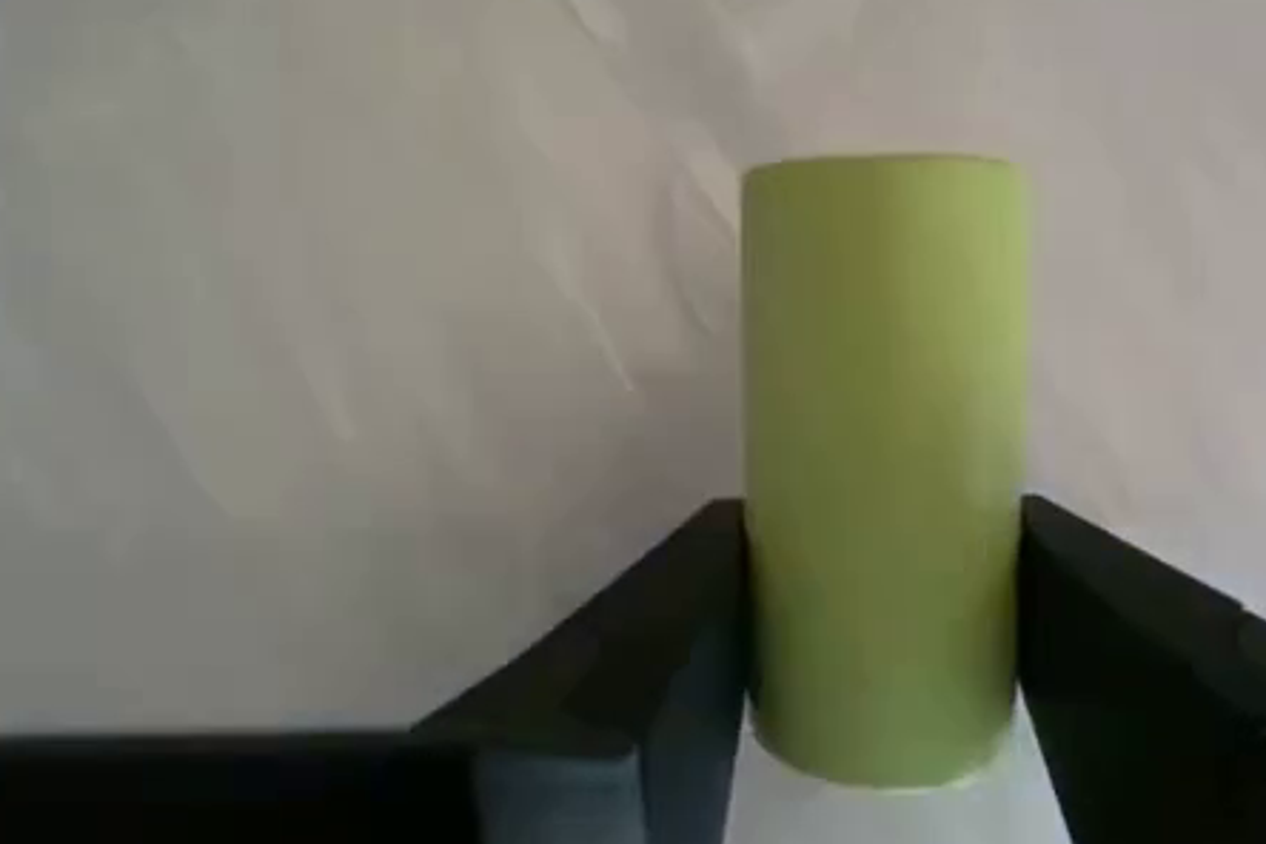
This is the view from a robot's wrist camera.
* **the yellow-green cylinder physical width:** 2.8cm
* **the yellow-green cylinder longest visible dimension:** 6.0cm
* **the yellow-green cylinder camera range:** 8.7cm
